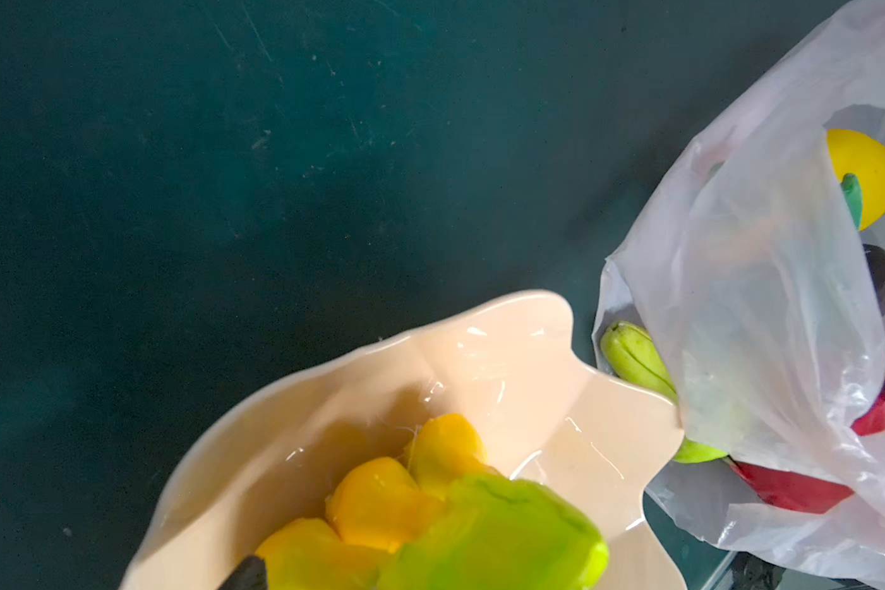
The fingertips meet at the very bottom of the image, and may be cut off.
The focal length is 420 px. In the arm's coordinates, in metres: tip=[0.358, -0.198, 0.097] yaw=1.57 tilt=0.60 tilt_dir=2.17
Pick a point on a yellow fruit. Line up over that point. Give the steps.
Yellow fruit: at (863, 157)
Going straight down, the gripper lands at: (401, 587)
Offset right in the image: about 0.330 m
Offset up in the image: about 0.133 m
Image right, in the arm's axes = (cos(yaw), sin(yaw)) = (cos(1.57), sin(1.57)) = (0.001, 1.000)
Image up, in the arm's axes = (-sin(yaw), cos(yaw)) = (-1.000, 0.001)
Move = offset right * image right + offset up * image up = 0.330 * (0.001, 1.000) + 0.133 * (-1.000, 0.001) = (-0.133, 0.330) m
Goal = tip + move = (0.358, -0.198) + (-0.133, 0.330) = (0.225, 0.132) m
Distance to move = sqrt((-0.133)^2 + 0.330^2) = 0.356 m
Lined up before the move (within 0.02 m)? 0.356 >= 0.02, so no
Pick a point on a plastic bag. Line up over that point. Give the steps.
Plastic bag: at (736, 268)
Going straight down, the gripper lands at: (401, 587)
Offset right in the image: about 0.141 m
Offset up in the image: about 0.068 m
Image right, in the arm's axes = (cos(yaw), sin(yaw)) = (cos(1.57), sin(1.57)) = (0.001, 1.000)
Image up, in the arm's axes = (-sin(yaw), cos(yaw)) = (-1.000, 0.001)
Move = offset right * image right + offset up * image up = 0.141 * (0.001, 1.000) + 0.068 * (-1.000, 0.001) = (-0.068, 0.141) m
Goal = tip + move = (0.358, -0.198) + (-0.068, 0.141) = (0.290, -0.057) m
Distance to move = sqrt((-0.068)^2 + 0.141^2) = 0.157 m
Lined up before the move (within 0.02 m)? 0.157 >= 0.02, so no
